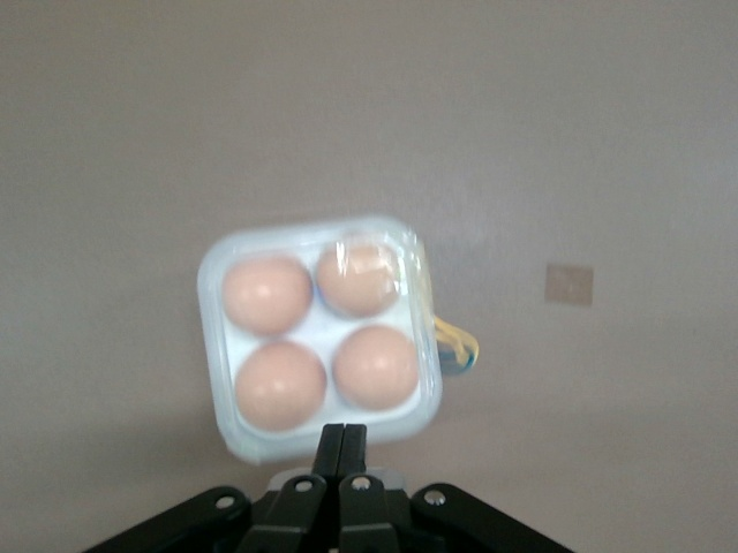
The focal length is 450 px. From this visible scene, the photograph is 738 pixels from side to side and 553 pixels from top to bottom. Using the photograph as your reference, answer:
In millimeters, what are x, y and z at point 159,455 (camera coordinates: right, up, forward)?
(-113, -93, 236)

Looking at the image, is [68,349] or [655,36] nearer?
[68,349]

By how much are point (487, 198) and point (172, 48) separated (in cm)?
20.3

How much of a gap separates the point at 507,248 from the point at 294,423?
15.3 centimetres

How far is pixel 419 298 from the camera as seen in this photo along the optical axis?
229 millimetres

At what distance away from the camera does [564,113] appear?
271mm

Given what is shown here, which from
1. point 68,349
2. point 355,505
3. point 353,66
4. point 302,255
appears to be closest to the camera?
point 355,505

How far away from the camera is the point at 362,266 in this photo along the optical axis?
0.20 m

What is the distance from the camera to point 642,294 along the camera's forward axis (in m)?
0.26

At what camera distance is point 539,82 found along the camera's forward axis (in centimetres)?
27.2

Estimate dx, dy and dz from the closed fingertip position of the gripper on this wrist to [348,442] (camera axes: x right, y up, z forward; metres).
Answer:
(0.003, 0.009, -0.018)

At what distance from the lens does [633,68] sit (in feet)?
0.91

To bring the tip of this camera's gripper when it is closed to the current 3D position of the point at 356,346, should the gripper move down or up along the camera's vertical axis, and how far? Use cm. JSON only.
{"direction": "up", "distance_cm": 3.3}

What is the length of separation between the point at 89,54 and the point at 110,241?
10.9 centimetres

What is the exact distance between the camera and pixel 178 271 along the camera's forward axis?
24.6 cm

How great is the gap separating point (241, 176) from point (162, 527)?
19.3 cm

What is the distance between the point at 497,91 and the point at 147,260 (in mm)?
226

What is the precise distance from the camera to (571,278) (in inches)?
10.30

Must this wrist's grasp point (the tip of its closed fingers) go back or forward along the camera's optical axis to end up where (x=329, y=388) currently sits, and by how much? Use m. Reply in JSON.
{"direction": "forward", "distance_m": 0.047}

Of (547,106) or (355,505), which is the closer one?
(355,505)

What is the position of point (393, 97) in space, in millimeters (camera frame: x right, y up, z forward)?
(13, 109, 264)

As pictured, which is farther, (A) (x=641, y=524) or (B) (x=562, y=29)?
(B) (x=562, y=29)

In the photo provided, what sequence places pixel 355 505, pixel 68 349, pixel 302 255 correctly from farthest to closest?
1. pixel 68 349
2. pixel 302 255
3. pixel 355 505

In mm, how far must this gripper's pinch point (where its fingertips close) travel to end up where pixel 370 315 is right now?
66

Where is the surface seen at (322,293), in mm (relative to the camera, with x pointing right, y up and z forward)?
(-23, -5, 208)

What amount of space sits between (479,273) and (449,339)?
0.138 ft

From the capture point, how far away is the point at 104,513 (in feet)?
0.76
